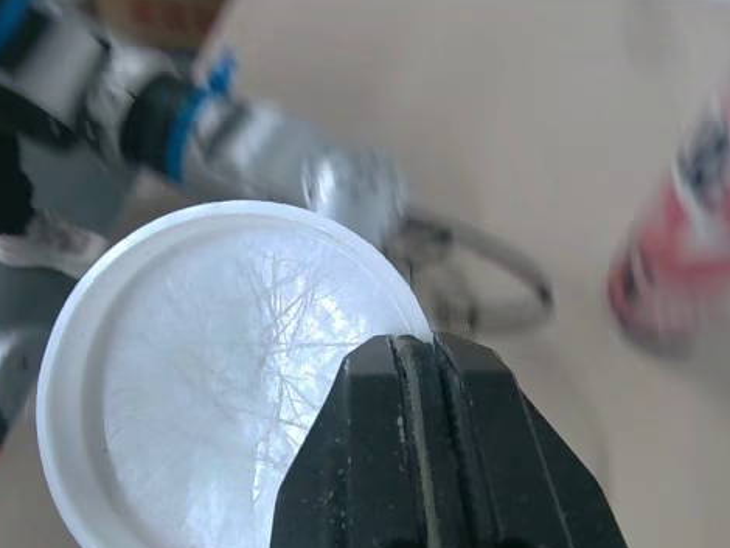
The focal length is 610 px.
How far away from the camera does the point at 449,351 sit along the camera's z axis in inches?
3.27

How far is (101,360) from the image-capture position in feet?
0.360

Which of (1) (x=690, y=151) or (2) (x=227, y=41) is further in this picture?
(2) (x=227, y=41)

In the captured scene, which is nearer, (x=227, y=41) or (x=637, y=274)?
(x=637, y=274)

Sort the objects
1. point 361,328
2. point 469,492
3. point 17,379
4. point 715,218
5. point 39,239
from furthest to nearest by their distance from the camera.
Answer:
1. point 39,239
2. point 17,379
3. point 715,218
4. point 361,328
5. point 469,492

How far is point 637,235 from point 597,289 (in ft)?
0.140

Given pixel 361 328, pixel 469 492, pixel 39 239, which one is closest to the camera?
pixel 469 492

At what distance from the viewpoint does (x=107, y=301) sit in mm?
109

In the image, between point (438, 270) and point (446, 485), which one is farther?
point (438, 270)

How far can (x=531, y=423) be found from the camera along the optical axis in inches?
2.73

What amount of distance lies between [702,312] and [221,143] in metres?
0.267

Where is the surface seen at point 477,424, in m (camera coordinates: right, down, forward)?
(0.012, 0.017, 0.066)

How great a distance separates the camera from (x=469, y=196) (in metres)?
0.397

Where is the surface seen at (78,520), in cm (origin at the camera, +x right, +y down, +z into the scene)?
(-4.7, 4.0, 9.6)

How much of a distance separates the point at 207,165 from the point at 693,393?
0.285 metres

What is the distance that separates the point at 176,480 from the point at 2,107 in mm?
301

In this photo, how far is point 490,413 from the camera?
6.8 centimetres

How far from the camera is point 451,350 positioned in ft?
0.274

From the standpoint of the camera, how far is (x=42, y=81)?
1.037ft

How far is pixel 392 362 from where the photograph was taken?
0.263ft

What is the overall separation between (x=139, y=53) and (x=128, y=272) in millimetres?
271

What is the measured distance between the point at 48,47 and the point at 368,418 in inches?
12.92

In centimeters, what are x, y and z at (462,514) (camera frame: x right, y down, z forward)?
(1.0, 2.4, 5.9)
